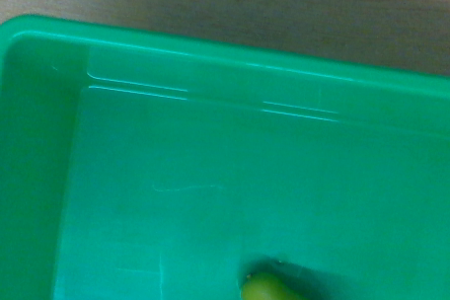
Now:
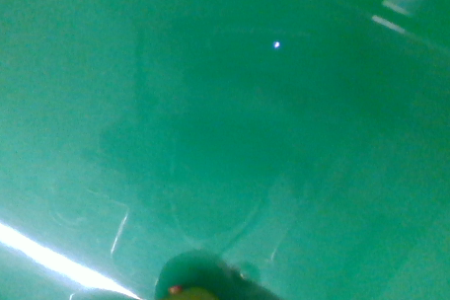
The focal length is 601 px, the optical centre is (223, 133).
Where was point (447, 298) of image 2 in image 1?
[387, 242]
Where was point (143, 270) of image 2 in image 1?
[232, 275]
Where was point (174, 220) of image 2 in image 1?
[240, 244]
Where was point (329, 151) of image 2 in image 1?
[305, 187]
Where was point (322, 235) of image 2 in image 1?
[315, 229]
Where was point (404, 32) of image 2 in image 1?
[322, 119]
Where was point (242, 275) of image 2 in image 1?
[282, 262]
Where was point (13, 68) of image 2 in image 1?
[142, 194]
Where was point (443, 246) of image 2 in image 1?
[376, 216]
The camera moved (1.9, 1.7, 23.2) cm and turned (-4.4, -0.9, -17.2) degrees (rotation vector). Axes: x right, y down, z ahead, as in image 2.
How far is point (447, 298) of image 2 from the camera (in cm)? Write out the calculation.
Match in image 1: (387, 242)
Lens distortion: small
Without the rotation = (387, 242) rotated by (4.4, 0.9, 17.2) degrees = (362, 240)
Parallax in x = 362 - 447 = -85 px
Pixels from centre = 362 - 223 = 139 px
Depth = (focal length · move right - pixels from centre · move ahead) / parallax = (601 · 1.9 - 139 · 23.2) / (-85) = (1141.9 - 3224.8) / (-85) = -2082.9 / (-85) = 24.5 cm
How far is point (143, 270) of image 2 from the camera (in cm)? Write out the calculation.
Match in image 1: (232, 275)
Lens distortion: small
Without the rotation = (232, 275) rotated by (4.4, 0.9, 17.2) degrees = (206, 225)
Parallax in x = 206 - 143 = 63 px
Pixels from centre = 206 - 223 = -17 px
Depth = (focal length · move right - pixels from centre · move ahead) / parallax = (601 · 1.9 - (-17) · 23.2) / 63 = (1141.9 - (-394.4)) / 63 = 1536.3 / 63 = 24.4 cm
